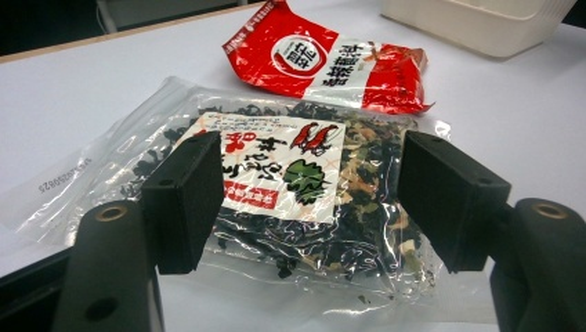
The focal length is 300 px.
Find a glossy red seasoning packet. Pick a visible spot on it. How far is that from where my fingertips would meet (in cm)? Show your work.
Where the fingertips would meet: pixel (306, 153), depth ≈ 10.8 cm
Glossy red seasoning packet: pixel (292, 57), depth ≈ 34.4 cm
Ahead = object depth - fingertip depth = 34.4 - 10.8 = 23.6 cm
Right of the fingertips ≈ -0.6 cm
Down from the fingertips ≈ -12.0 cm
Distance = √(ahead² + right² + down²) = √(23.6² + (-0.6)² + (-12.0)²) = 26.5 cm
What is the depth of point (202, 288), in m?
0.162
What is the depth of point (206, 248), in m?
0.165
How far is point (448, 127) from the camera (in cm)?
27.4
